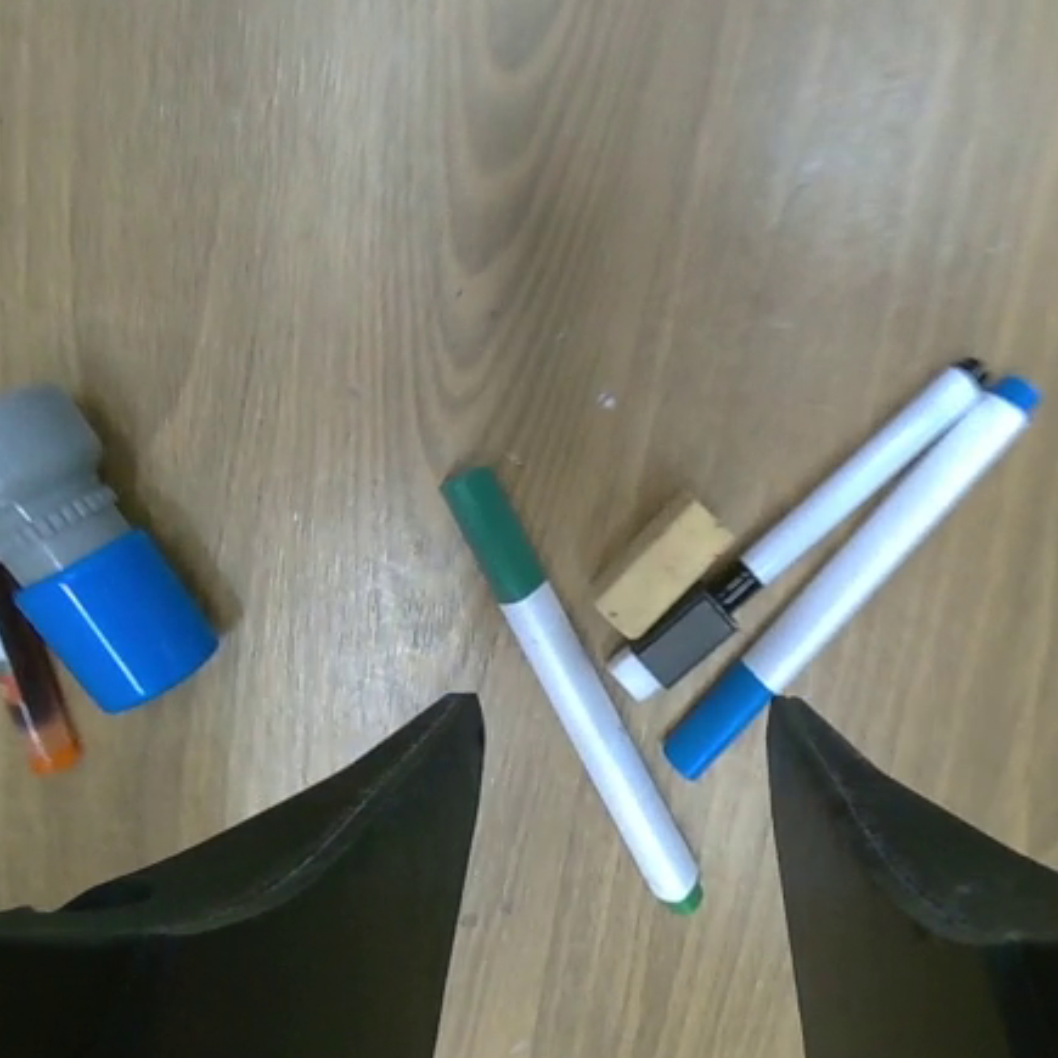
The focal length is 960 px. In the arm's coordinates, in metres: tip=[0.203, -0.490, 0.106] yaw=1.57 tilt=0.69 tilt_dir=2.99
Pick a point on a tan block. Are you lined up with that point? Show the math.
Tan block: pixel (682, 541)
Going straight down, the gripper lands at: (601, 627)
Gap right in the image ~ 0.017 m
Gap up in the image ~ 0.019 m
Image right, in the arm's axes = (cos(yaw), sin(yaw)) = (cos(1.57), sin(1.57)) = (0.001, 1.000)
Image up, in the arm's axes = (-sin(yaw), cos(yaw)) = (-1.000, 0.001)
Move = gap right * image right + gap up * image up = 0.017 * (0.001, 1.000) + 0.019 * (-1.000, 0.001) = (-0.019, 0.017) m
Target = tip + move = (0.203, -0.490) + (-0.019, 0.017) = (0.184, -0.473) m
Distance to move = sqrt((-0.019)**2 + 0.017**2) = 0.025 m
Lined up (within 0.02 m)? 0.025 >= 0.02, so no
